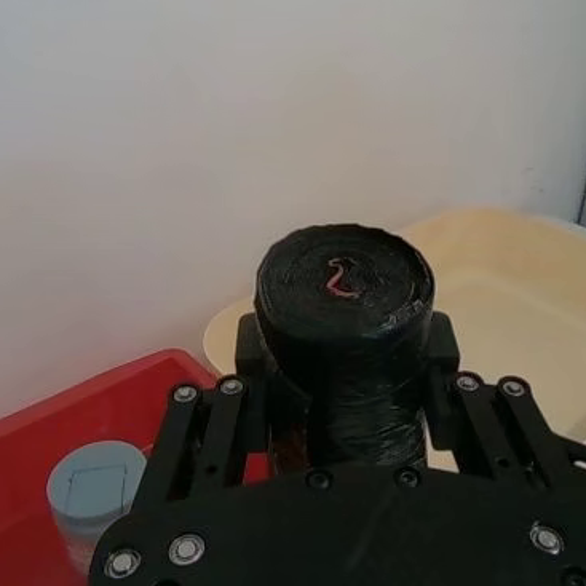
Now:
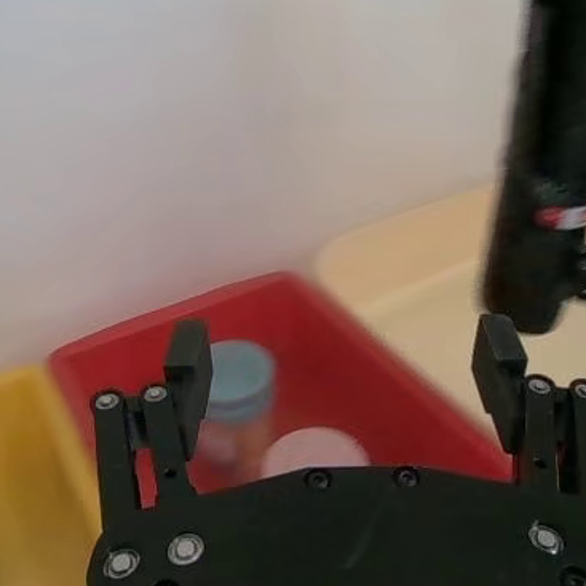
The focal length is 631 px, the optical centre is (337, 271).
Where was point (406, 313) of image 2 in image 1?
hidden
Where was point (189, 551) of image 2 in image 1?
on the gripper
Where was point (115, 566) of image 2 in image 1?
on the gripper
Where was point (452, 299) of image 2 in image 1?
hidden
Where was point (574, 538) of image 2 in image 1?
on the gripper
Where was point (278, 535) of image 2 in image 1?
on the gripper
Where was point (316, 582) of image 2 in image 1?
on the gripper
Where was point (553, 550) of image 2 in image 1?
on the gripper
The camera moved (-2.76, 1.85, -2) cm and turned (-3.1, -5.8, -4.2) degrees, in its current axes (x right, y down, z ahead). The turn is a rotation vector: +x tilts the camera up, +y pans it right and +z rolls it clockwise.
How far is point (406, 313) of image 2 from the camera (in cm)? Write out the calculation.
Same point in image 1: hidden, so can't triangulate
Depth ≈ 61.3 cm
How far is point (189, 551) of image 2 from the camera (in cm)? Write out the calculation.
Same point in image 1: it moves with the camera, so can't triangulate
Depth ≈ 10.1 cm
